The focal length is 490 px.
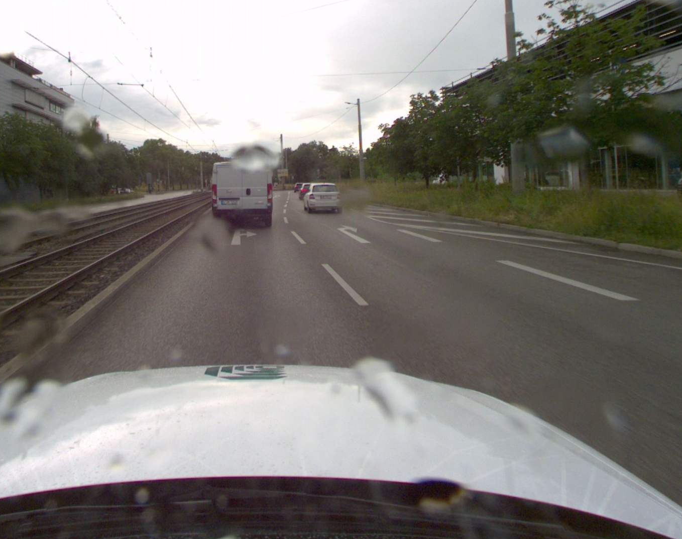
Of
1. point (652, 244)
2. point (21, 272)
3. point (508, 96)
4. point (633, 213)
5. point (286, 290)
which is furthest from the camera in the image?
point (508, 96)

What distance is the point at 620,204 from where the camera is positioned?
515 inches

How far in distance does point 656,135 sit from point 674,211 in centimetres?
411

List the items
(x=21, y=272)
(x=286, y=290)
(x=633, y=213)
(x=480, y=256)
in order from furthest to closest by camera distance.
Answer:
(x=633, y=213) → (x=480, y=256) → (x=21, y=272) → (x=286, y=290)

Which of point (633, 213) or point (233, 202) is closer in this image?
point (633, 213)

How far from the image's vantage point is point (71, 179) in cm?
5285

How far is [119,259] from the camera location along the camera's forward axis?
9533 mm

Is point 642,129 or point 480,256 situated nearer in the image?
point 480,256

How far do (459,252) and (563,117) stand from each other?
853 centimetres

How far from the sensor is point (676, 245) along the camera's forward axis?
1102 centimetres

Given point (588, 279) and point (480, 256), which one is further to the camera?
point (480, 256)

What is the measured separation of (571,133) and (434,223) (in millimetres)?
4802

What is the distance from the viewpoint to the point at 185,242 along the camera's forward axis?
39.1 feet

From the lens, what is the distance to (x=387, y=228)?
53.5 ft

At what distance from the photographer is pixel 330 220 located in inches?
753

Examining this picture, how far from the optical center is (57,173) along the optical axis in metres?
47.6

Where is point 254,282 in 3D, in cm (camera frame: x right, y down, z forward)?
(-133, 20, 727)

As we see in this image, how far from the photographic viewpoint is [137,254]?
939 cm

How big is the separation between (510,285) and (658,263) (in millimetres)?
3662

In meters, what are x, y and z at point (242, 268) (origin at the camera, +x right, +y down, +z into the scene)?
(-1.76, 0.00, 8.52)

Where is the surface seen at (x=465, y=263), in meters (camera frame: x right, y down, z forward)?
(2.10, -0.16, 9.54)

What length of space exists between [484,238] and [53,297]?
10350 mm

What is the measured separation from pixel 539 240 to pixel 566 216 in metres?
2.50
